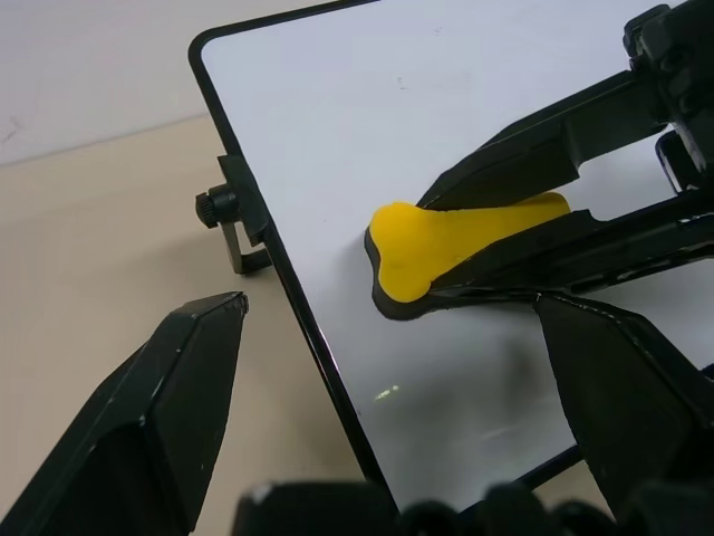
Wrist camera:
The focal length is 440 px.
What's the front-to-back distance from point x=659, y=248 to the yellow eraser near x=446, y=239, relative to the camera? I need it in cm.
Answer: 2.5
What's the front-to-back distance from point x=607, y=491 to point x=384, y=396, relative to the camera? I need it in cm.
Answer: 4.8
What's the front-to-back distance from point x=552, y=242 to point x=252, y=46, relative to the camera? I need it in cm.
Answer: 5.4
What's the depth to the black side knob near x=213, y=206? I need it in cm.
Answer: 14.4
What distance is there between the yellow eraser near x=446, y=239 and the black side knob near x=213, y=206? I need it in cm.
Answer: 7.6
